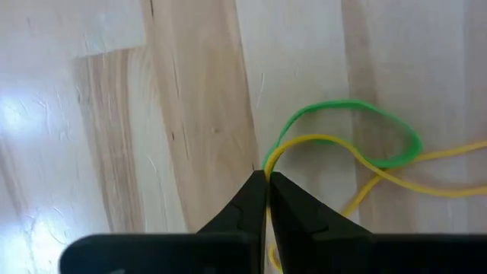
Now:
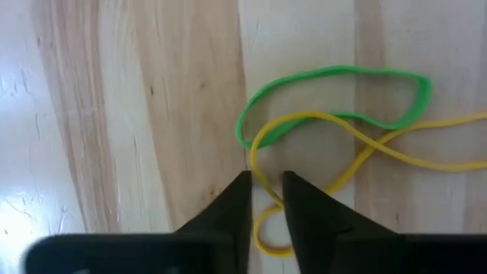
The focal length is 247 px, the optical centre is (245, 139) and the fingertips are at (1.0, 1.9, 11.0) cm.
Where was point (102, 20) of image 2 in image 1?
[130, 78]
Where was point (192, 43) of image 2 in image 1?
[206, 96]
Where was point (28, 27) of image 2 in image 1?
[71, 88]
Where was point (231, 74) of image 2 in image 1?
[241, 119]
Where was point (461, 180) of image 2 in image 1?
[461, 204]
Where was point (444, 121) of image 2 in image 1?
[441, 152]
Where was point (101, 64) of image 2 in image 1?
[130, 115]
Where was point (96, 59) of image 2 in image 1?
[125, 111]
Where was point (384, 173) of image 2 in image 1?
[387, 200]
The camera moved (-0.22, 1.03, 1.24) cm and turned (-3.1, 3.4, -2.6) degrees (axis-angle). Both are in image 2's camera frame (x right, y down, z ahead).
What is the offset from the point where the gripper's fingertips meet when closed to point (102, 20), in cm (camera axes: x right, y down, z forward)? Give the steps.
In image 1: (130, 78)
Lens distortion: small
Corrected for the turn = (130, 78) rotated by (3.1, -3.4, 2.6) degrees = (113, 56)
Shift in y = 56 - 20 = 36 px
Pixels from centre = 56 - 139 = -83 px
Depth = (focal length × move down - pixels from centre × move ahead) / shift = (247 × 1.03 - (-83) × 1.24) / 36 = (254.41 - (-102.92)) / 36 = 357.33 / 36 = 9.9 cm
Right of the camera = (x - centre x) × depth / focal length = (102 - 245) × 9.9 / 247 = -5.7 cm
Down from the camera = (y - centre y) × depth / focal length = (20 - 139) × 9.9 / 247 = -4.8 cm
Offset = (right, down, depth) - fingertips = (-5.7, -4.8, 9.9) - (1.0, 1.9, 11.0) = (-6.7, -6.7, -1.1) cm
Is that point where the fingertips would close? no
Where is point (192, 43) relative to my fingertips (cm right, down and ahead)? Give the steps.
In image 1: (206, 96)
Lens distortion: small
Corrected for the turn = (206, 96) rotated by (3.1, -3.4, 2.6) degrees = (193, 79)
Shift in y = 79 - 43 = 36 px
Pixels from centre = 79 - 139 = -60 px
Depth = (focal length × move down - pixels from centre × move ahead) / shift = (247 × 1.03 - (-60) × 1.24) / 36 = (254.41 - (-74.4)) / 36 = 328.81 / 36 = 9.1 cm
Right of the camera = (x - centre x) × depth / focal length = (192 - 245) × 9.1 / 247 = -2.0 cm
Down from the camera = (y - centre y) × depth / focal length = (43 - 139) × 9.1 / 247 = -3.5 cm
Offset = (right, down, depth) - fingertips = (-2.0, -3.5, 9.1) - (1.0, 1.9, 11.0) = (-3.0, -5.4, -1.9) cm
Is that point where the fingertips would close? no
